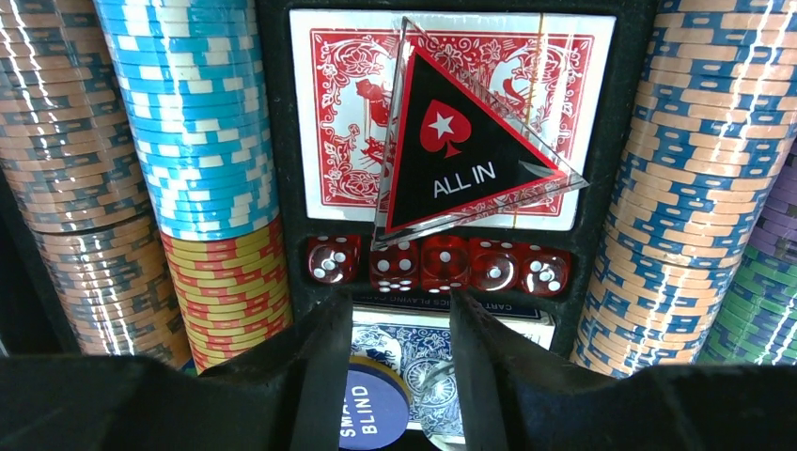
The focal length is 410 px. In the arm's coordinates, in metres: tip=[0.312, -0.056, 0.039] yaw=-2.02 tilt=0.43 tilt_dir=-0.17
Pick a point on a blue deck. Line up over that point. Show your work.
Blue deck: pixel (423, 343)
Going straight down, the gripper lands at: (403, 292)
Gap right in the picture ~ 0.008 m
Gap up in the picture ~ -0.022 m
Picture right, in the arm's axes = (cos(yaw), sin(yaw)) = (cos(-2.02), sin(-2.02)) = (-0.434, -0.901)
Picture up, in the arm's axes = (-sin(yaw), cos(yaw)) = (0.901, -0.434)
Move = gap right * picture right + gap up * picture up = 0.008 * (-0.434, -0.901) + (-0.022) * (0.901, -0.434) = (-0.023, 0.002) m
Target = tip + move = (0.312, -0.056) + (-0.023, 0.002) = (0.289, -0.054) m
Length of the move = sqrt((-0.023)**2 + 0.002**2) = 0.023 m
Lined up before moving (within 0.02 m)? 0.023 >= 0.02, so no
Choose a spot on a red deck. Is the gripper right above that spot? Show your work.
Red deck: pixel (339, 85)
Going straight down, the gripper lands at: (403, 292)
Gap right in the picture ~ -0.018 m
Gap up in the picture ~ 0.075 m
Picture right, in the arm's axes = (cos(yaw), sin(yaw)) = (cos(-2.02), sin(-2.02)) = (-0.434, -0.901)
Picture up, in the arm's axes = (-sin(yaw), cos(yaw)) = (0.901, -0.434)
Move = gap right * picture right + gap up * picture up = -0.018 * (-0.434, -0.901) + 0.075 * (0.901, -0.434) = (0.075, -0.016) m
Target = tip + move = (0.312, -0.056) + (0.075, -0.016) = (0.387, -0.072) m
Length of the move = sqrt(0.075**2 + (-0.016)**2) = 0.077 m
Lined up (within 0.02 m)? 0.077 >= 0.02, so no
